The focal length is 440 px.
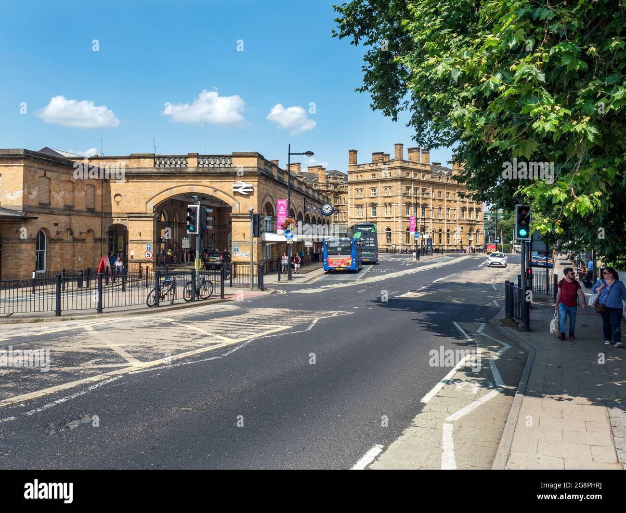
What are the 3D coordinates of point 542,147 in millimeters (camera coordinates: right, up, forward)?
(3442, 1640, 6543)

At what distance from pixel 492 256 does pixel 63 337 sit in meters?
41.4

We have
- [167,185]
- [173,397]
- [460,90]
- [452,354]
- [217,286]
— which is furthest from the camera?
[167,185]

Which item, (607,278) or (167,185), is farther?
(167,185)

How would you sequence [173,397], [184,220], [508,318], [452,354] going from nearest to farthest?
[173,397] < [452,354] < [508,318] < [184,220]

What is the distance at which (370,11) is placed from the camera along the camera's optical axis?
1488cm

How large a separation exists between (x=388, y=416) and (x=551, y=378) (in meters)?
3.40

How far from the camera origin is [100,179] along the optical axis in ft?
98.1

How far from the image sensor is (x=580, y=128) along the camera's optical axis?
5.20 metres

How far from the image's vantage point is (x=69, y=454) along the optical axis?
15.2ft

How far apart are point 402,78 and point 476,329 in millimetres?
8337

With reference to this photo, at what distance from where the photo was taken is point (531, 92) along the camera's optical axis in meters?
5.75

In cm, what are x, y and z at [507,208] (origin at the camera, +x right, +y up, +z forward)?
(574, 142, 1286)

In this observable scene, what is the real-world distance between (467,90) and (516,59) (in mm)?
949

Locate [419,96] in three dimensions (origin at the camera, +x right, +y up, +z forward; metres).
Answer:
(3.02, 4.56, 12.41)

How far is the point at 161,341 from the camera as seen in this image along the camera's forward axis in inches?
412

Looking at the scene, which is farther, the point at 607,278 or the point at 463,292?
the point at 463,292

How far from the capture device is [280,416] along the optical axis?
18.9 feet

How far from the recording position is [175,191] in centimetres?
3003

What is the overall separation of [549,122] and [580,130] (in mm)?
359

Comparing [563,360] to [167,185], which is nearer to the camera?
[563,360]

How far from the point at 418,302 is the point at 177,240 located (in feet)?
89.7

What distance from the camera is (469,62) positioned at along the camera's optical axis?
636cm
